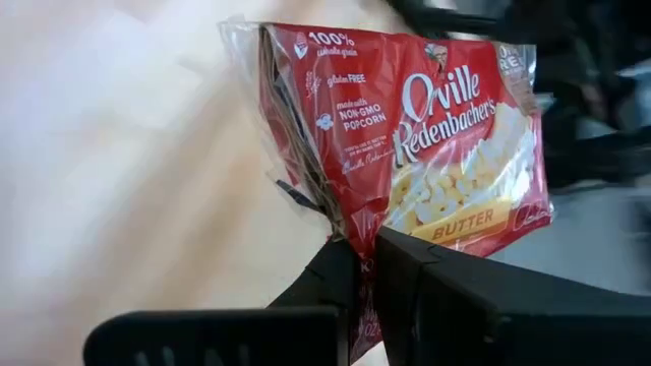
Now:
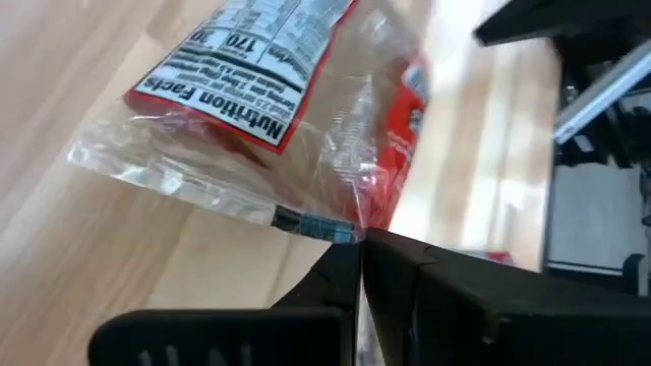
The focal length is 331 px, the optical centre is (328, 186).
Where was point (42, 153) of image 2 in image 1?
[210, 123]
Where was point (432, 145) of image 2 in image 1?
hidden
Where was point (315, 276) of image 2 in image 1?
on the gripper
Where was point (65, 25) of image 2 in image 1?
[217, 85]
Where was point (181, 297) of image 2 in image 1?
[249, 182]
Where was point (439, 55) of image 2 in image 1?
hidden
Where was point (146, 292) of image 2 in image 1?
[238, 176]
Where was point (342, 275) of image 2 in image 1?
on the gripper
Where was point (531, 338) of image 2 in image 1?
on the gripper
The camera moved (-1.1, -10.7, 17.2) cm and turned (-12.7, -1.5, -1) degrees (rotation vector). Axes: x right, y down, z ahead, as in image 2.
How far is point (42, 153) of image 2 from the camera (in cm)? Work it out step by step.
Same point in image 1: (210, 123)
Lens distortion: small
Corrected for the turn = (210, 123) rotated by (12.7, 1.5, 1) degrees = (214, 41)
Parallax in x = 214 - 42 = 172 px
Pixels from centre = 214 - 328 = -114 px
Depth = (focal length * move right - pixels from centre * move ahead) / parallax = (331 * (-1.1) - (-114) * 17.2) / 172 = (-364.1 - (-1960.8)) / 172 = 1596.7 / 172 = 9.3 cm
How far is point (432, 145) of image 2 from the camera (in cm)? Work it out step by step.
Same point in image 1: hidden, so can't triangulate
Depth by eye ≈ 22.4 cm
